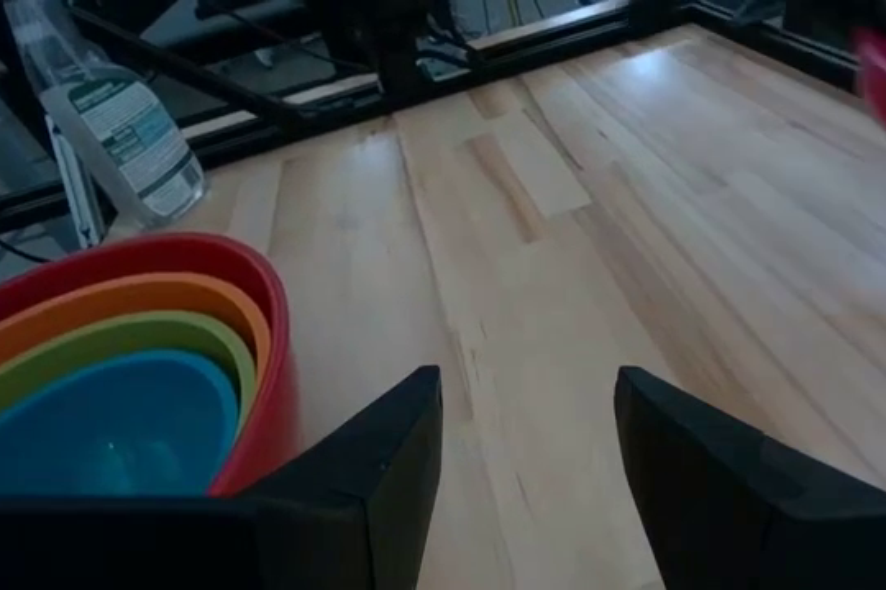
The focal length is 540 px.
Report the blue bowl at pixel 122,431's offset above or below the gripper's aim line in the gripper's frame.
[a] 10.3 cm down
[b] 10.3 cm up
a

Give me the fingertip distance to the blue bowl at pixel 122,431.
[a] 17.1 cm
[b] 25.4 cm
b

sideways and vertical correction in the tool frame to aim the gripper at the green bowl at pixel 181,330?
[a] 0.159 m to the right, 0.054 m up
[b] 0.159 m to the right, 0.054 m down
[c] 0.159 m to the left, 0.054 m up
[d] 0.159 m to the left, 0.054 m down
d

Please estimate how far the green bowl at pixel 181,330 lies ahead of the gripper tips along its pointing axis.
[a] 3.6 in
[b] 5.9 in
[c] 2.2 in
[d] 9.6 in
b

